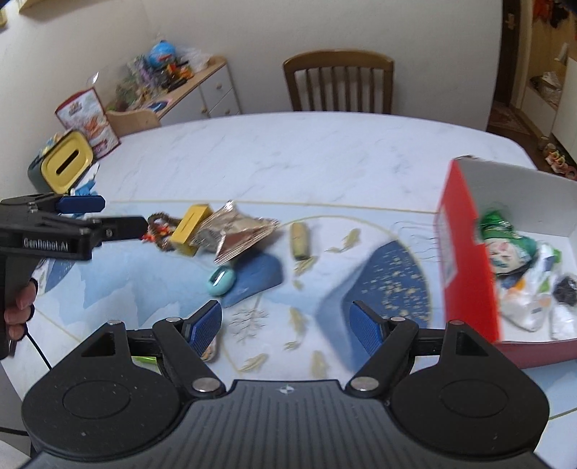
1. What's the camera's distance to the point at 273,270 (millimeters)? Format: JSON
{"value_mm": 333}
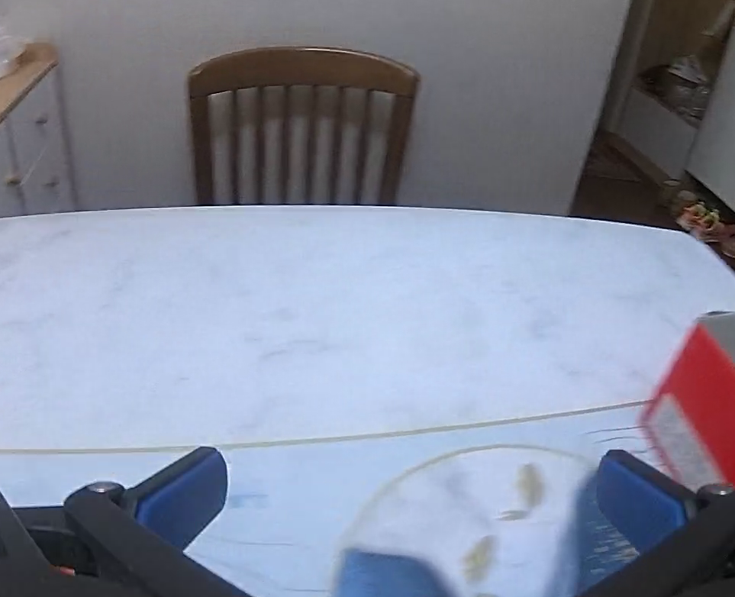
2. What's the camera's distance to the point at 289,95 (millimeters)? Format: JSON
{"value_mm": 1092}
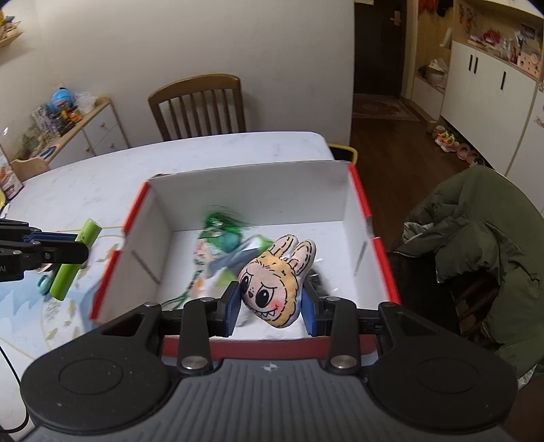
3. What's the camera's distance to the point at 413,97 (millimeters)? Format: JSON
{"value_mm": 2292}
